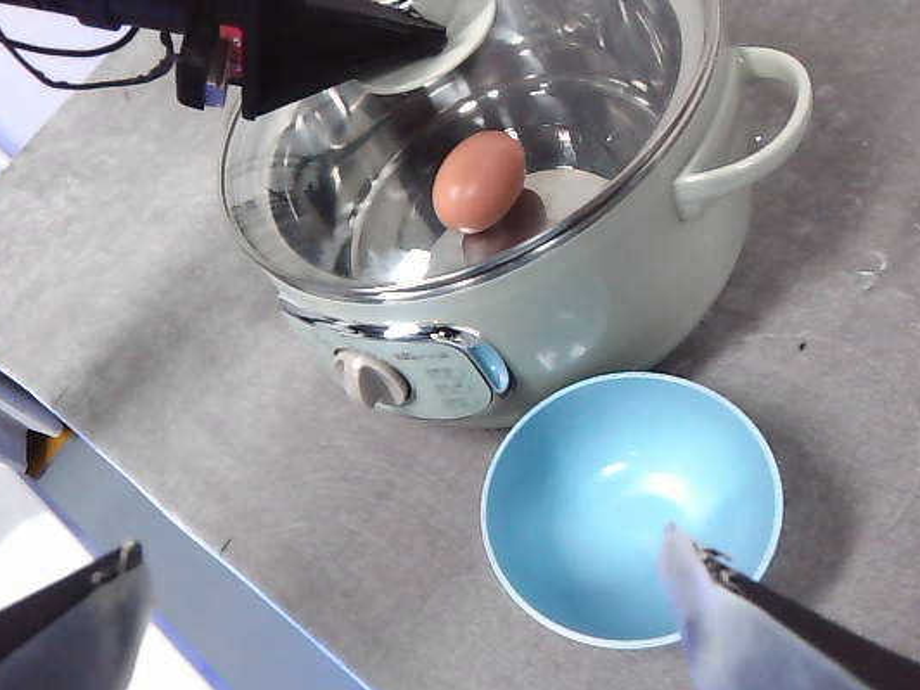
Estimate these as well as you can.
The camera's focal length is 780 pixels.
From the wrist camera view, is the point at pixel (633,504) on the gripper's left side? Reply YES or NO.

NO

gripper axis vs the steamer at pixel (590,294): inside 1 inch? Reply YES or NO.

NO

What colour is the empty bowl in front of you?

light blue

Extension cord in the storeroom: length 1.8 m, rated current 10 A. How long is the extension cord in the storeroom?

1.8 m

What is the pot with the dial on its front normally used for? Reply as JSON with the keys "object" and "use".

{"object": "pot with a dial", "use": "cooking food"}

What is the remaining forward travel for the fingers to reach the point at pixel (633,504) (inches)?

8.3

How much further along its pointing direction must the tool tip go to reach the level of the steamer at pixel (590,294) (inches)?

7.9

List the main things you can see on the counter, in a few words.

electric pot, egg, bowl

